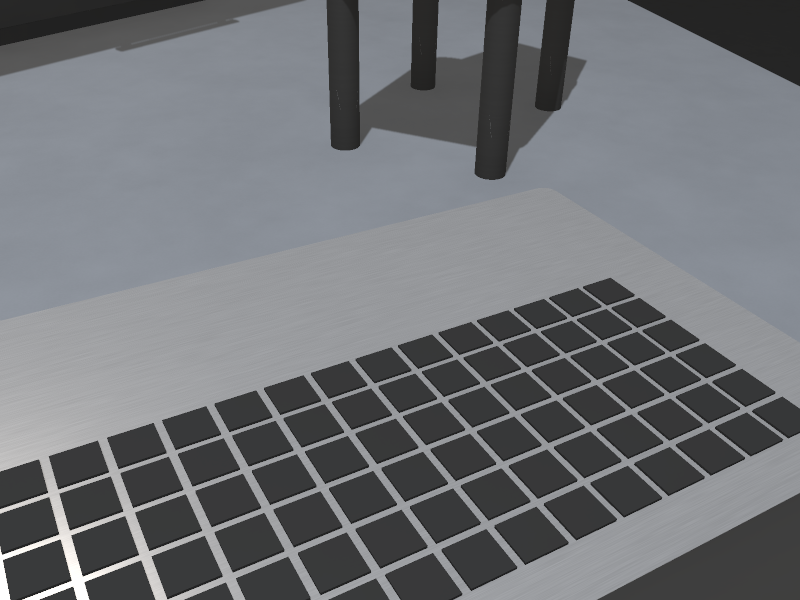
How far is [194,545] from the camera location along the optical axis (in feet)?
0.797

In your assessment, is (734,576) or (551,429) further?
(551,429)

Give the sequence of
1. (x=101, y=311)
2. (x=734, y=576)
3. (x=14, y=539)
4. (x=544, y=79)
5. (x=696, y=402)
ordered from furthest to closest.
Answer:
(x=544, y=79)
(x=101, y=311)
(x=696, y=402)
(x=14, y=539)
(x=734, y=576)

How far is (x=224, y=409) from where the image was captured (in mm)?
294

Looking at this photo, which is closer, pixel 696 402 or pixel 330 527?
pixel 330 527

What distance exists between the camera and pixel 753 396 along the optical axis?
0.305m

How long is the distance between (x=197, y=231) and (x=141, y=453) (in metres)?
0.180

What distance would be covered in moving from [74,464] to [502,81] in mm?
306

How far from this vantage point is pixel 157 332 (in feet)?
1.096

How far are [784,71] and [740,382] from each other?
3.976 m

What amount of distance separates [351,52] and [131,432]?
292 millimetres

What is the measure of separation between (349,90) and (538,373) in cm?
25.9

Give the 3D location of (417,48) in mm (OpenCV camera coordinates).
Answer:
(13, -186, 607)

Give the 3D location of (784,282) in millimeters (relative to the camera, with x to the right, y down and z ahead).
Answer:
(187, -9, 398)

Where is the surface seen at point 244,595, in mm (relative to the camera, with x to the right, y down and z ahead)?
(-43, 82, 229)

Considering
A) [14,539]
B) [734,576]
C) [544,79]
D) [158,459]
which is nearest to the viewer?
[734,576]

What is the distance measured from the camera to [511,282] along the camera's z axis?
1.218ft

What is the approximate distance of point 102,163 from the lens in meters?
0.501

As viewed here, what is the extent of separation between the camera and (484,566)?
0.238m

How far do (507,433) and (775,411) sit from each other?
10.0cm

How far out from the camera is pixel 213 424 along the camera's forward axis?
0.287m

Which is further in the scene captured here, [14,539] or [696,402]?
[696,402]

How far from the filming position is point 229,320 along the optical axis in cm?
34.2
